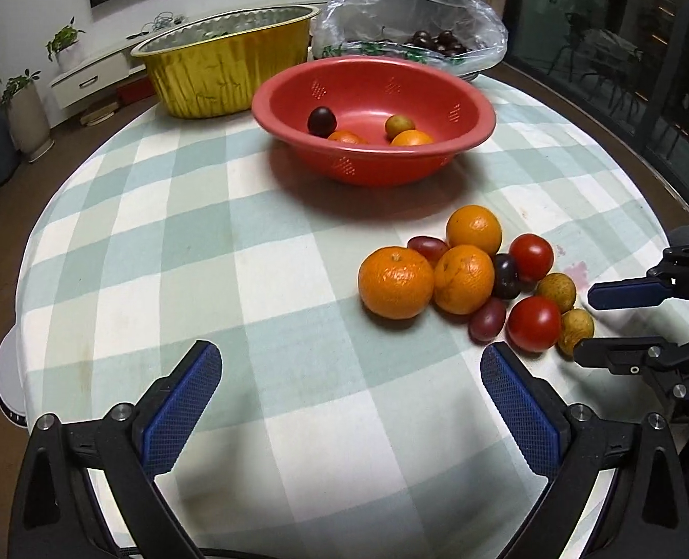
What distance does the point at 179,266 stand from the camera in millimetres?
191

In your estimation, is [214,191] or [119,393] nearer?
[119,393]

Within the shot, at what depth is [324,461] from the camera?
130mm

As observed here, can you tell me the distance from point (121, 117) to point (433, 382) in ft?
6.881

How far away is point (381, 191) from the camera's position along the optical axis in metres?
0.233

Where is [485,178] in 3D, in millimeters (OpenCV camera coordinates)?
(123, -87, 247)

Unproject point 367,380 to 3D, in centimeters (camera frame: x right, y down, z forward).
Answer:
(1.1, 5.1, 15.4)

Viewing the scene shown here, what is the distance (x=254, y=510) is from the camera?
114 mm

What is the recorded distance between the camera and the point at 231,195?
230 mm

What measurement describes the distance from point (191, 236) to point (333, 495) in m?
0.186

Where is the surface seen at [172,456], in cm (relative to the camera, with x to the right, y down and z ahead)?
(-4.9, 5.1, 7.0)

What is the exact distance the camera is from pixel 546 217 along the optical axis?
222 millimetres

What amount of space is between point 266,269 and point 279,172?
0.098 m

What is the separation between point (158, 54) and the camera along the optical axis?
8.41 inches

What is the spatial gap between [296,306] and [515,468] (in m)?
0.150

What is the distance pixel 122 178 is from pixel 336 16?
1.046 ft

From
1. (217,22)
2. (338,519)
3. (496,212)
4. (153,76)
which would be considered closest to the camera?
(338,519)

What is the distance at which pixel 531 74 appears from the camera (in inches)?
69.22

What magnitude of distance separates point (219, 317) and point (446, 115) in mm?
260

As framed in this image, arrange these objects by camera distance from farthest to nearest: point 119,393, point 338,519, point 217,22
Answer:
point 217,22 → point 119,393 → point 338,519

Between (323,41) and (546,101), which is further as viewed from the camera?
(546,101)

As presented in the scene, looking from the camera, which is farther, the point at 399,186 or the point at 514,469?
the point at 399,186

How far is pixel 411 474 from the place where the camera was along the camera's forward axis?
0.414 feet
